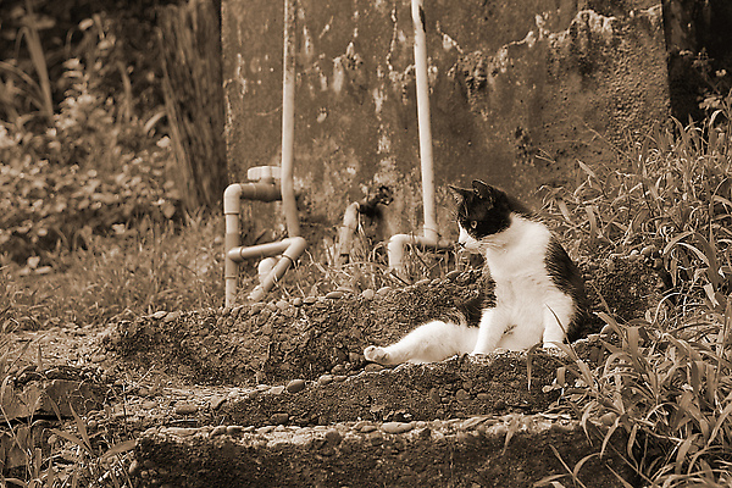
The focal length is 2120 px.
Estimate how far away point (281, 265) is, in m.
4.370
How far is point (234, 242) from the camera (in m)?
4.445
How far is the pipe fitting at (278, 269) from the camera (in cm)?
442.0
